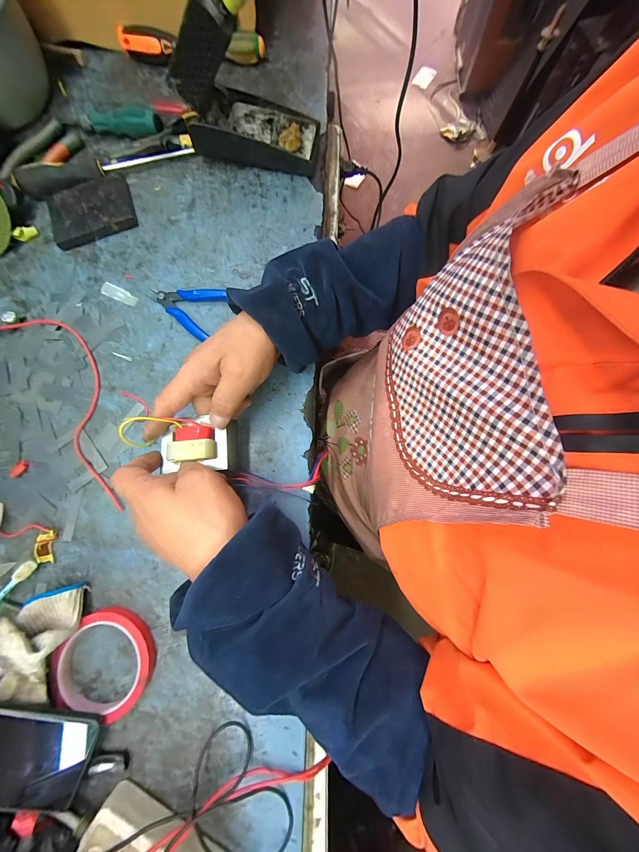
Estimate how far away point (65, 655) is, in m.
0.279
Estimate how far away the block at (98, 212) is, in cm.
38.4
